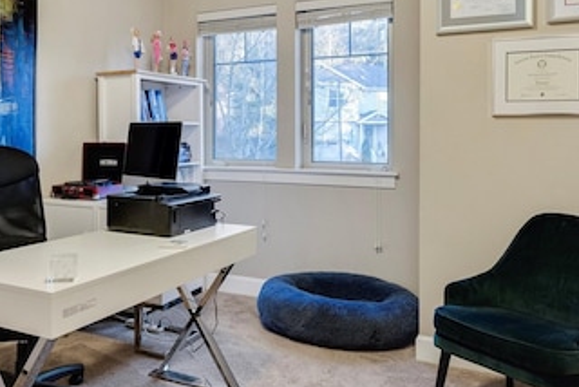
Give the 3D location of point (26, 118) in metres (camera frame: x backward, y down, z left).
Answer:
(-3.12, -0.44, 1.54)

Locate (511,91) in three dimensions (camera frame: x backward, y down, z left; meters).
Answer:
(-2.79, -0.52, -1.10)

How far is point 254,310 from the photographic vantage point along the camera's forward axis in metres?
3.85

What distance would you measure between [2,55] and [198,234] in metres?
1.64

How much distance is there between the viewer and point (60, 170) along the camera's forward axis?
11.4ft

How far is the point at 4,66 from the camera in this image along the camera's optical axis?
2965 millimetres

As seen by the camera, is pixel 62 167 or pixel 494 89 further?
pixel 62 167

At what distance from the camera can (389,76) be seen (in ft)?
12.3

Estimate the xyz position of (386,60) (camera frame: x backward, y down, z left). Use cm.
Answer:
(-374, -92, -65)

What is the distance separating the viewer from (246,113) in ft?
13.9

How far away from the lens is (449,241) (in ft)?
9.88

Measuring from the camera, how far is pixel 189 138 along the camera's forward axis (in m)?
4.11

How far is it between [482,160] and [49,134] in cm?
252

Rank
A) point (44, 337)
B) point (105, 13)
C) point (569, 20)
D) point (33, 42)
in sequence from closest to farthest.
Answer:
point (44, 337) < point (569, 20) < point (33, 42) < point (105, 13)

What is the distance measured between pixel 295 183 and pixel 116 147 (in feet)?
4.25

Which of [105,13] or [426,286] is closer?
[426,286]

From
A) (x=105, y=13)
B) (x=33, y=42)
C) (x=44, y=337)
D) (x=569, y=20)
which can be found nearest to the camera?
(x=44, y=337)

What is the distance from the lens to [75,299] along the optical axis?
1643 millimetres

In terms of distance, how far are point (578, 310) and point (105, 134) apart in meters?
2.87

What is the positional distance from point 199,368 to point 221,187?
1683mm

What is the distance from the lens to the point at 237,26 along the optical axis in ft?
13.5

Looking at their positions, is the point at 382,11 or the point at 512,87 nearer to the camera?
the point at 512,87

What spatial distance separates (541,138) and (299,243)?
184 cm
